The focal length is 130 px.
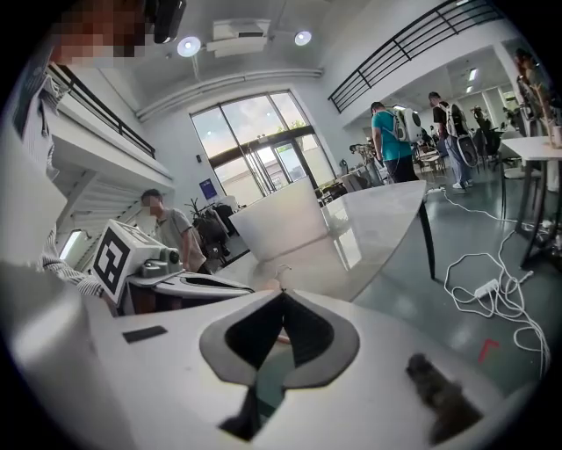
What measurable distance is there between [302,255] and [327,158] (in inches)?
184.85

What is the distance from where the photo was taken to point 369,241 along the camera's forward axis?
13.61 inches

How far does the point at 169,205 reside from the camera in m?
2.65

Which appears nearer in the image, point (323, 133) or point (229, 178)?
point (229, 178)

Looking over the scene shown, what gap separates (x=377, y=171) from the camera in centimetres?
331.6

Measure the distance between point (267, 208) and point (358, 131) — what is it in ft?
20.17

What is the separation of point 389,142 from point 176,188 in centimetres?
426.8

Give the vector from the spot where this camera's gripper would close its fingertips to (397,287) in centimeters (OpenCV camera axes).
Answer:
(20.6, 5.9, 7.5)

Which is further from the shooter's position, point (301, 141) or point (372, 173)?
point (301, 141)

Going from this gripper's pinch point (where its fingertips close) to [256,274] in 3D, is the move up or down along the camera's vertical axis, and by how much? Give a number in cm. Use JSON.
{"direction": "down", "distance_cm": 13.7}

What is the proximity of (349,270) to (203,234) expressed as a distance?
2.68 meters

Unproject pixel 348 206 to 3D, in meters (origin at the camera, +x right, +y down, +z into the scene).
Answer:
(0.376, -0.113, 0.745)

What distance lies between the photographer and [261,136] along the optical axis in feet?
11.41

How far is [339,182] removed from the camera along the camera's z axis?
3840 mm

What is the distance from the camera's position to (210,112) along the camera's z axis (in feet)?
9.81

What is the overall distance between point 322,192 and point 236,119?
3508mm

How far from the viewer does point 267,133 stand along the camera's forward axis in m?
3.61

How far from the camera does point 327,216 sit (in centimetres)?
75.5

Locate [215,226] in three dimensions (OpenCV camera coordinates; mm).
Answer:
(-1341, 25, 2385)

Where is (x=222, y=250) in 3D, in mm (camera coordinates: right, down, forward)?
(-1238, 513, 2458)

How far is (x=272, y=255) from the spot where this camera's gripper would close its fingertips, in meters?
0.46

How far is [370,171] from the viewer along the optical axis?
338.1cm

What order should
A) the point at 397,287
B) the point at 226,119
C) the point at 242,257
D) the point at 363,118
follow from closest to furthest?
the point at 397,287 → the point at 242,257 → the point at 226,119 → the point at 363,118

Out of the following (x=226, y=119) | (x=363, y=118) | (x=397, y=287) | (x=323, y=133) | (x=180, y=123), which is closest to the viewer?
(x=397, y=287)

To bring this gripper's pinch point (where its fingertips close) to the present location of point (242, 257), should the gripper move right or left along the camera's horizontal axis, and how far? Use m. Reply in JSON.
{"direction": "left", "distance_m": 0.254}

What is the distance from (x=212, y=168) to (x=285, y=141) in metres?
2.32
